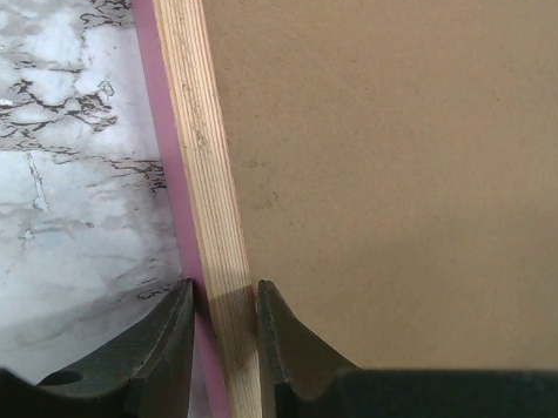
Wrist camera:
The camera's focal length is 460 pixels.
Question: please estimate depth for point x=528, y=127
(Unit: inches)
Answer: 9.4 in

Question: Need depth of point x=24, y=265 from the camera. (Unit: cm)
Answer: 12.7 cm

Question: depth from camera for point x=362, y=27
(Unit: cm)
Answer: 19.0 cm

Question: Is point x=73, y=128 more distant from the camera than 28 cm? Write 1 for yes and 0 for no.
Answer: 0

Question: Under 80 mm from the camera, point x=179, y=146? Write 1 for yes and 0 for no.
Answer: 0

